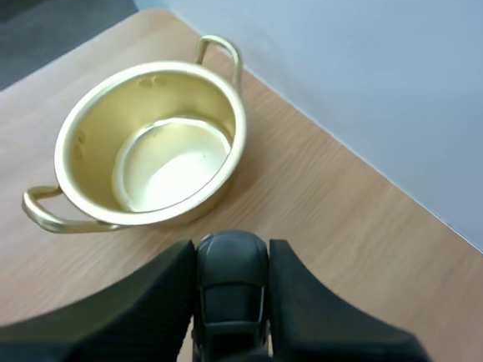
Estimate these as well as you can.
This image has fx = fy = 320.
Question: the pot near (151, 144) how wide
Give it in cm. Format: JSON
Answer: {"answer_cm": 18.0}

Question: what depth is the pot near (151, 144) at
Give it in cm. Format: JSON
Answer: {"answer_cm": 34.7}

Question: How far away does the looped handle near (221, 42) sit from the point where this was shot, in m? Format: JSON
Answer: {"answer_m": 0.305}

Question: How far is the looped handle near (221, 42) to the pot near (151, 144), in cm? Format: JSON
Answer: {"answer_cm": 13.1}

